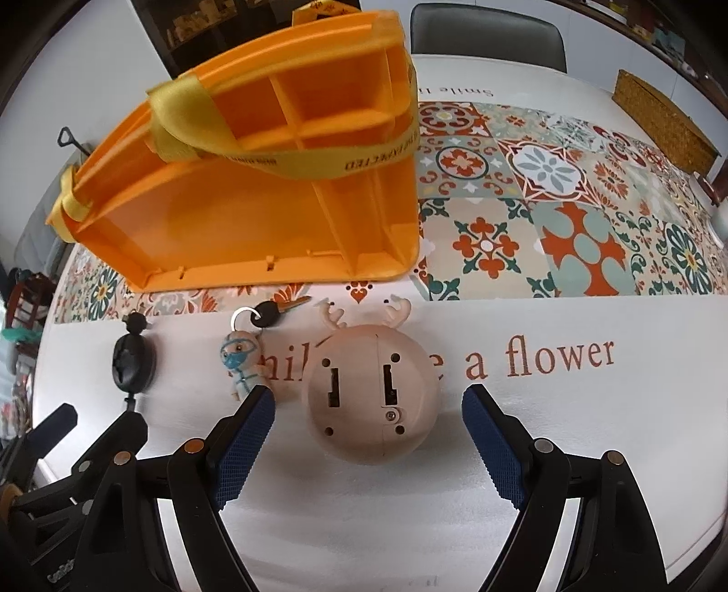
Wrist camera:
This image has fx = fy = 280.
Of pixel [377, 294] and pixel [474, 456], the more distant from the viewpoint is pixel [377, 294].
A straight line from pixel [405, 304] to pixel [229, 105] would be 148mm long.
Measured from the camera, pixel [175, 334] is 202mm away.
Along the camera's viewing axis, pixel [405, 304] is 179mm out.
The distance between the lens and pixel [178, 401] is 176mm.
